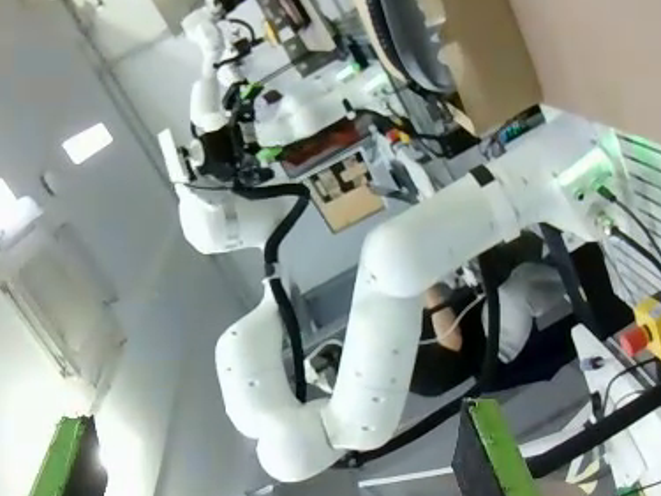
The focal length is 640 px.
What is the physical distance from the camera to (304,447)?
3.058ft

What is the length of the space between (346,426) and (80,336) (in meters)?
2.347

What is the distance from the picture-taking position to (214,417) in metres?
4.106

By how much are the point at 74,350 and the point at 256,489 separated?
6.171 ft

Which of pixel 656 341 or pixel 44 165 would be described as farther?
pixel 44 165

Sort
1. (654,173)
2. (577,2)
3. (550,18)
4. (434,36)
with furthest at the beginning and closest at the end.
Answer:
(654,173), (434,36), (550,18), (577,2)

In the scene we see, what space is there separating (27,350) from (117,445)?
660mm

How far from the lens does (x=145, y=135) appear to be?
18.649 ft

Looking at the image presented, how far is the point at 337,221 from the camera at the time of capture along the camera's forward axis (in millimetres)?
3644

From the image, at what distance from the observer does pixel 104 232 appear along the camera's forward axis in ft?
12.819

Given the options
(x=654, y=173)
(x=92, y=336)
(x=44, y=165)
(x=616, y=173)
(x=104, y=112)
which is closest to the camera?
(x=654, y=173)

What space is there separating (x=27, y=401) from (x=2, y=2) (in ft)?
10.090

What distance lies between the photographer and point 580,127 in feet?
2.888

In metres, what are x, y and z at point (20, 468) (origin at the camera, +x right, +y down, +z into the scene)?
(-1.134, 0.827, 2.091)

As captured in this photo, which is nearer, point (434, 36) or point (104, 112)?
point (434, 36)

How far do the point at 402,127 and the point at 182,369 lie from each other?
2.302 m

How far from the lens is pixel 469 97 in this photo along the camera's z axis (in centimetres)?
61.7

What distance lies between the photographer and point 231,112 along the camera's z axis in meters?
0.971

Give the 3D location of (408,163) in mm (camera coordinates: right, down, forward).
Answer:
(345, -370, 2802)

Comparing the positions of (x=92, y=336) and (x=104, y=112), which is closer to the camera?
(x=92, y=336)

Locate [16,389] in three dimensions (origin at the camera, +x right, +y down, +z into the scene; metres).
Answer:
(-1.246, 0.570, 2.314)

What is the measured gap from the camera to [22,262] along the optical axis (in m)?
2.714

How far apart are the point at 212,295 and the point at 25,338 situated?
2900 millimetres
